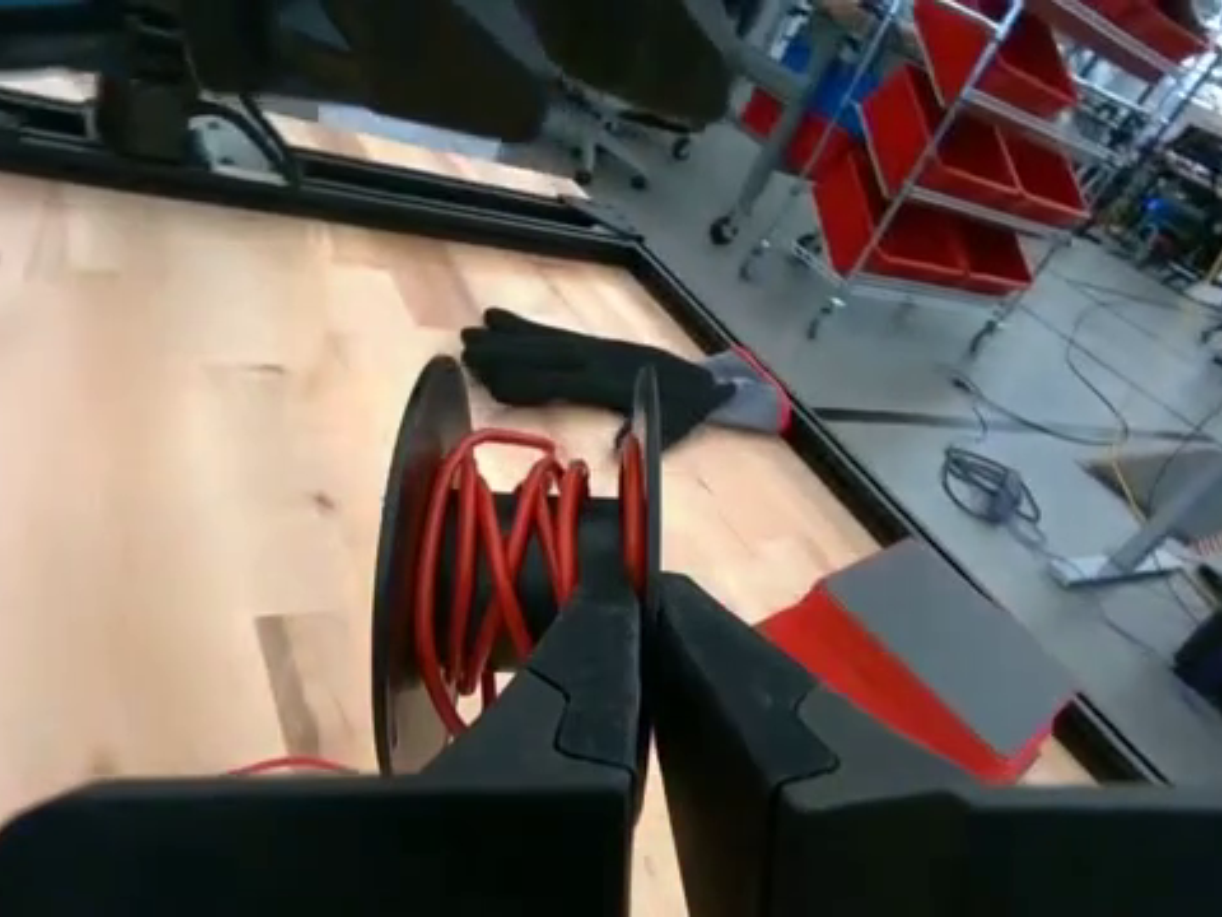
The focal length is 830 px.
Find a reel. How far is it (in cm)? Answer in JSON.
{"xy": [492, 556], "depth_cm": 11.2}
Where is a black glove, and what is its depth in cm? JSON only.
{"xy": [543, 365], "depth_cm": 47.2}
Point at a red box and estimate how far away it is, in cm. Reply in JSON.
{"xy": [966, 174], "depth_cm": 281.8}
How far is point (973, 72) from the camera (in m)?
2.554
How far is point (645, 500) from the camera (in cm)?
10.6
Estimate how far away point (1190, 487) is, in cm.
233.0
